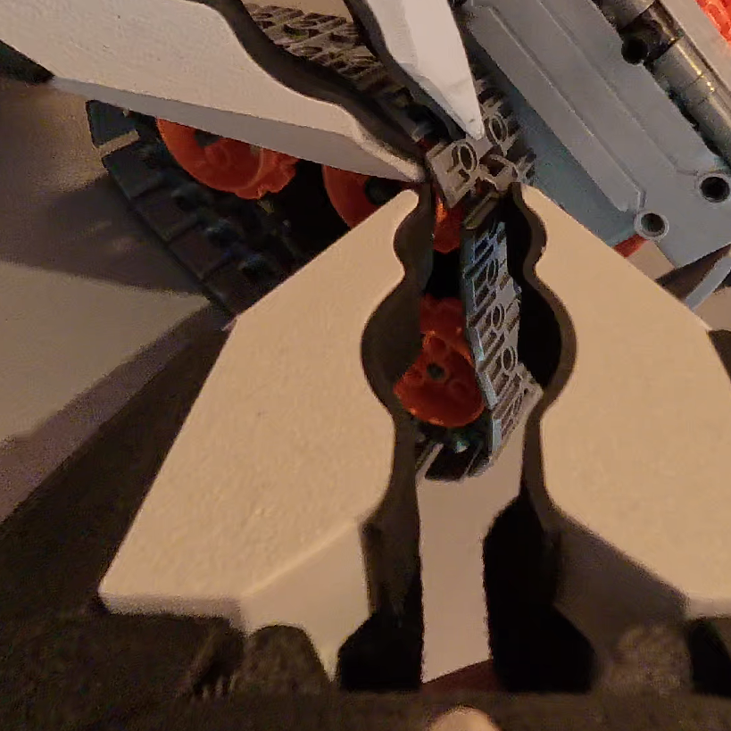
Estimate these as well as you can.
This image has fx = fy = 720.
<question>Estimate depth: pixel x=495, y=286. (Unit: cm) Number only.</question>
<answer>14.6</answer>
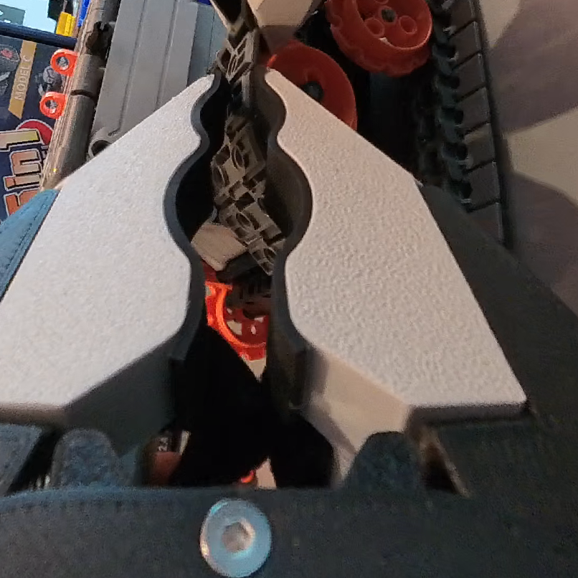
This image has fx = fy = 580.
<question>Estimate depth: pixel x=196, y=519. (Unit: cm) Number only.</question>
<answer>5.7</answer>
